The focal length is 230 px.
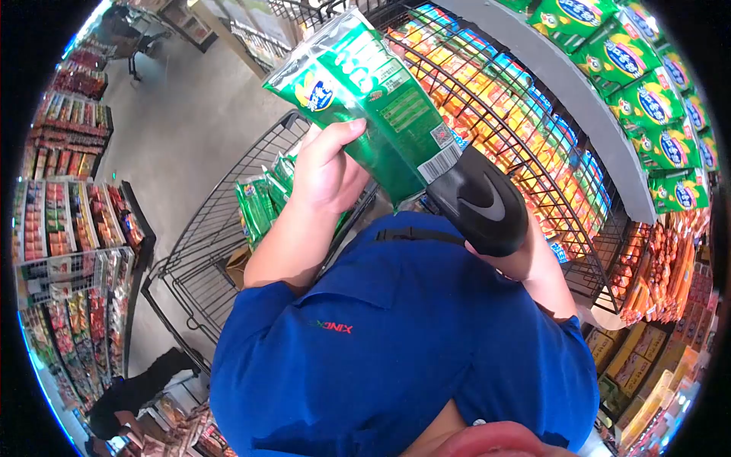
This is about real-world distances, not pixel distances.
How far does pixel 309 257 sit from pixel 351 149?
0.141 metres

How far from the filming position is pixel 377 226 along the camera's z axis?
1.237ft

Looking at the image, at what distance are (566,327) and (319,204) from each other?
0.349 meters

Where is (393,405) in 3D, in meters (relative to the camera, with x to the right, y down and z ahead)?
(0.016, 0.114, 0.133)

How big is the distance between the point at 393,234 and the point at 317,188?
16.3 centimetres

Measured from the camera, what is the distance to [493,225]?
7.06 inches

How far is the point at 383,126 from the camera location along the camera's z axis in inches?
7.22

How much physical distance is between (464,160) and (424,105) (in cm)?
6.0

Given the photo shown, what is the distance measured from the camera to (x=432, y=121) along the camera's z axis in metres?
0.185

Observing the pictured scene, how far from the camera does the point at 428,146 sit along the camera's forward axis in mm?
200

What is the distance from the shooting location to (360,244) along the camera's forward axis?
339mm

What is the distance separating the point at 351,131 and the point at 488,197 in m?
0.127

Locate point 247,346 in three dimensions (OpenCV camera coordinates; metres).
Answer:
(-0.110, 0.095, 0.175)

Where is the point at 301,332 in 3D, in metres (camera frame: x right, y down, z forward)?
(-0.060, 0.080, 0.189)

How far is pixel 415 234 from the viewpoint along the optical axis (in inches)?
13.02

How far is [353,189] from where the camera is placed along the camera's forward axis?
0.784 feet

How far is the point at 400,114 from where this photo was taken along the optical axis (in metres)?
0.177
